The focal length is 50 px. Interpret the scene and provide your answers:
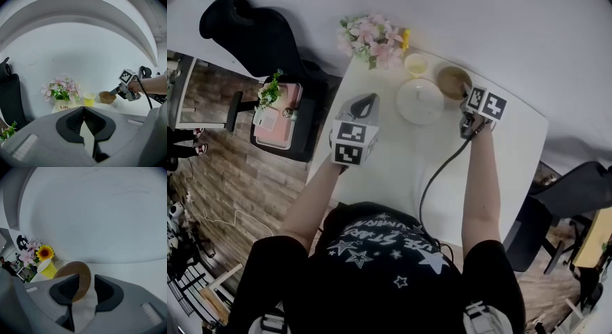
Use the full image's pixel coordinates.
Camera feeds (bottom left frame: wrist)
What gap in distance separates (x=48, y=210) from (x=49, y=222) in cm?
4.3

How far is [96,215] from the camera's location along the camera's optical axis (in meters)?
0.095

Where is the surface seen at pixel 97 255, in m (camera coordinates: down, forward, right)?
(0.018, 0.163, 0.049)

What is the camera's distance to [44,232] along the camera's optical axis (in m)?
0.202

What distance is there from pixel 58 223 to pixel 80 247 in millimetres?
110

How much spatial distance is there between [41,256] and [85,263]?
0.213 metres

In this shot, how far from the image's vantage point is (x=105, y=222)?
98 millimetres

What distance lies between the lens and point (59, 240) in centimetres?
19.3

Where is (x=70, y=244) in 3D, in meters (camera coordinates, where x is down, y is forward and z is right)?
(-0.022, 0.181, -0.049)

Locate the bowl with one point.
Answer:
(80, 274)

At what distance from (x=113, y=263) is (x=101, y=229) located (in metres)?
0.123

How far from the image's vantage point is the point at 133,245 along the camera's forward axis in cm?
9.5

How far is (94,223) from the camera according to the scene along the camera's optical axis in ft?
0.356

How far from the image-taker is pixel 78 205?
9.4 cm

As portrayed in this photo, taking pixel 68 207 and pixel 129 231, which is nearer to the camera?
pixel 129 231

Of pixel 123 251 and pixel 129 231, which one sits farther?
pixel 123 251

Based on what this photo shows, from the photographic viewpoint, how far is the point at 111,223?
0.092 m
